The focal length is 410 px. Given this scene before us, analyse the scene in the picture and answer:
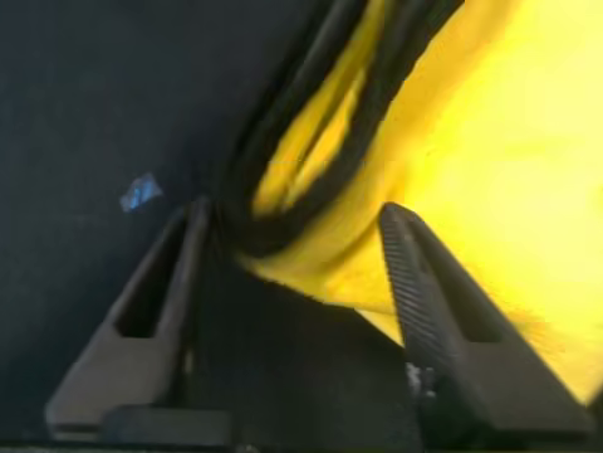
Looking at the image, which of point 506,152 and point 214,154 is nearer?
point 506,152

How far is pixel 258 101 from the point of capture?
21.6 cm

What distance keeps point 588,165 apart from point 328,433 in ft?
0.449

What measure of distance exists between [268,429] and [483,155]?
140 millimetres

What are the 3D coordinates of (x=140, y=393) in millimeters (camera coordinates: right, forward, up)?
(-28, 67, -29)

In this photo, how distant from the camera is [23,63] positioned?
0.936 feet

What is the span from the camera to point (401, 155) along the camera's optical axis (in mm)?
157

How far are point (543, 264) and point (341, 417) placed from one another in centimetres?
9.6

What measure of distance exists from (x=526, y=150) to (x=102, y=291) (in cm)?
20.8

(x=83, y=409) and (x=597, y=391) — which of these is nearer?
(x=83, y=409)

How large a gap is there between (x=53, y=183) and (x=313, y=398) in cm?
20.5

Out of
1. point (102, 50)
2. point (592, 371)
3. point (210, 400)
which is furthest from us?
point (102, 50)

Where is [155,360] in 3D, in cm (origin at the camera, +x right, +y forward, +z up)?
(-2.7, 7.3, -2.5)

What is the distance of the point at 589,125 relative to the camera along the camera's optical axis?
5.68 inches

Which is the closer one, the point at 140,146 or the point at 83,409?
the point at 83,409

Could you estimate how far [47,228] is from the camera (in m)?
0.237

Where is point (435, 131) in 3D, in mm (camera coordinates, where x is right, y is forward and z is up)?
(48, 155, 35)

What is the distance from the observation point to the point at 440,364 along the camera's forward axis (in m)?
0.088

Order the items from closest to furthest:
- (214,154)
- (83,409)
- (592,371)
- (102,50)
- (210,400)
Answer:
(83,409) < (592,371) < (210,400) < (214,154) < (102,50)

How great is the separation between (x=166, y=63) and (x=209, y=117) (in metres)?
0.055

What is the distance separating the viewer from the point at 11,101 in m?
0.278

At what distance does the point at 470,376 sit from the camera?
0.080 metres

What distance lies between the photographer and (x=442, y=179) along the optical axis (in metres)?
0.153
